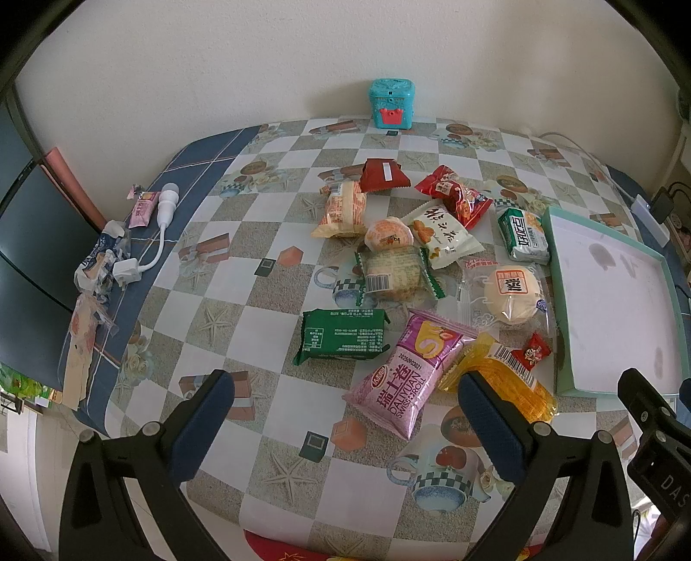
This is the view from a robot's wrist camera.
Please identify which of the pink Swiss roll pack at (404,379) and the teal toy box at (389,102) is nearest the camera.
The pink Swiss roll pack
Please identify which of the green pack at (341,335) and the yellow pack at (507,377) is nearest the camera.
The yellow pack
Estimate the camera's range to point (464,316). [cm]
About 23.8 cm
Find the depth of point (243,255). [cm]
About 31.8 cm
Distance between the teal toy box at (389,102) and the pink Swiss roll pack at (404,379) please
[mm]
About 441 mm
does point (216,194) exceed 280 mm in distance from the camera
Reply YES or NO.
YES
